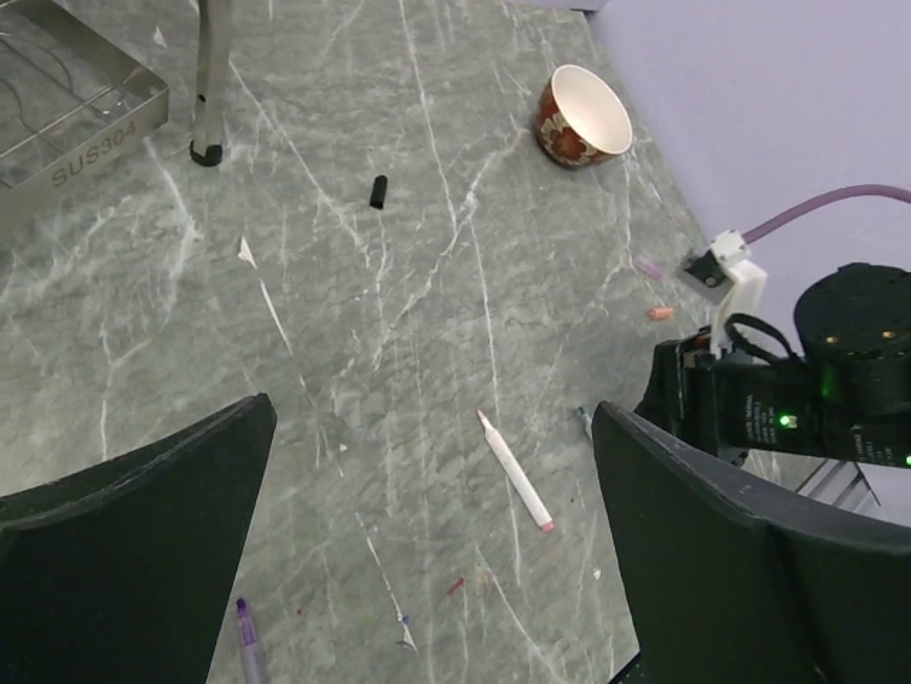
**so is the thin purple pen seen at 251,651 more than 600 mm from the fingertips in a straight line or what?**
No.

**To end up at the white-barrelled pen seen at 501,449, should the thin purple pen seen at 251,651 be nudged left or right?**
right

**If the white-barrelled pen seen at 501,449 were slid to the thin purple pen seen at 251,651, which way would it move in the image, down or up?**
down

